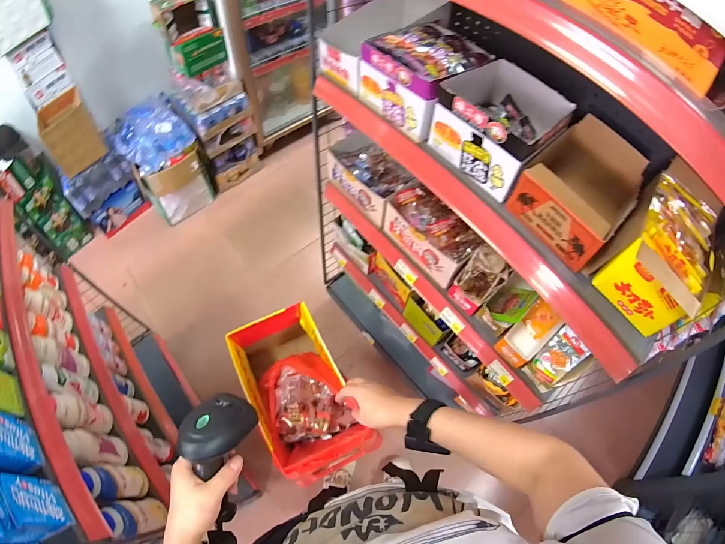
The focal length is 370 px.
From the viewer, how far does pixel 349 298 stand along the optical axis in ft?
4.507

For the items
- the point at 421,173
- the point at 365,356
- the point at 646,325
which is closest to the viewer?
the point at 646,325

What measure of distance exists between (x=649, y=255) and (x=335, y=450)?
657mm

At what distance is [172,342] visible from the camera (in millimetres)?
1350

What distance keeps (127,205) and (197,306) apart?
701 mm

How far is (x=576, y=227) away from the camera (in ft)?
1.337

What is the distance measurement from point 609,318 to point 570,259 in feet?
0.338

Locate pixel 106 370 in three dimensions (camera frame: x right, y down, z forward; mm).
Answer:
(-566, 228, 653)

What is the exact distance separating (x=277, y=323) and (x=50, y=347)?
0.524 meters

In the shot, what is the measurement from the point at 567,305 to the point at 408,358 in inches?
32.44

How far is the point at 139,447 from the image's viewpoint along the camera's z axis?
1.916 ft

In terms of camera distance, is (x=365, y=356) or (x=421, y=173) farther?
(x=365, y=356)

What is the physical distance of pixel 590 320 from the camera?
1.426 feet

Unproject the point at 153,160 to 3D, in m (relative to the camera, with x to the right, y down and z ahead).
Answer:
(-0.883, -0.468, 1.326)

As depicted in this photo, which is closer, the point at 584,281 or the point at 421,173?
the point at 584,281

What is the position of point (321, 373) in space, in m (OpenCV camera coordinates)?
(-0.093, 0.238, 0.837)

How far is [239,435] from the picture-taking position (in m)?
0.341

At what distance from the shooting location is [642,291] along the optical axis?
0.374m

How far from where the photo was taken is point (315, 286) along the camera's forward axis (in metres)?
1.489

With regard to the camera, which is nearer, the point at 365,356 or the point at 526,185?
the point at 526,185

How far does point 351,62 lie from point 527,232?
1.293ft

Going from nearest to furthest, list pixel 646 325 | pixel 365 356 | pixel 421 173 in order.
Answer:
1. pixel 646 325
2. pixel 421 173
3. pixel 365 356

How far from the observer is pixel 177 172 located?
4.784 ft
